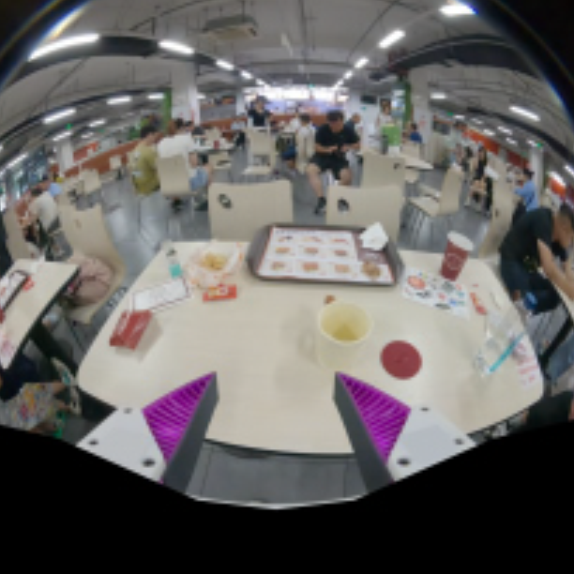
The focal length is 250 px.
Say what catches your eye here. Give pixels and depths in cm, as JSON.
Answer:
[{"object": "pale round cup", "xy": [341, 330], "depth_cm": 44.3}, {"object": "red cup", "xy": [457, 257], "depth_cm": 56.5}, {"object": "flat red disc", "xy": [400, 361], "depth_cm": 43.1}, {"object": "smooth beige tabletop", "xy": [243, 353], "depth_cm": 46.2}]

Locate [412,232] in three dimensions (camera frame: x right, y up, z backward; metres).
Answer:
(1.369, 0.593, -2.386)

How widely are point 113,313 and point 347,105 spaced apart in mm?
7935

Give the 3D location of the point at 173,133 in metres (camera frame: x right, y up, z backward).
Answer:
(-1.068, 1.463, -1.809)

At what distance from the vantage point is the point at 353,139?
2.204 metres

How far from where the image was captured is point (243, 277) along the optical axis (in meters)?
0.639

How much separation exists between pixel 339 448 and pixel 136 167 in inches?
110.85

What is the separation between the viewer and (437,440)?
6.4cm

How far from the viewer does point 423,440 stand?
0.067 m

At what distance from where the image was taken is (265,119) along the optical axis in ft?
12.496

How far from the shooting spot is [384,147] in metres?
2.041

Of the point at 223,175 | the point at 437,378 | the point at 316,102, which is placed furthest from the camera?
the point at 316,102

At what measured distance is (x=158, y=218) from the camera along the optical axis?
2.775m

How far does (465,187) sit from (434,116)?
107.01 inches

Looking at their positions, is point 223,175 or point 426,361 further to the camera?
point 223,175

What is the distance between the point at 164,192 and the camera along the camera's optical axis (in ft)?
6.738

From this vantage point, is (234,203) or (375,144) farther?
(375,144)

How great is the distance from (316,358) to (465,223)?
3550 millimetres
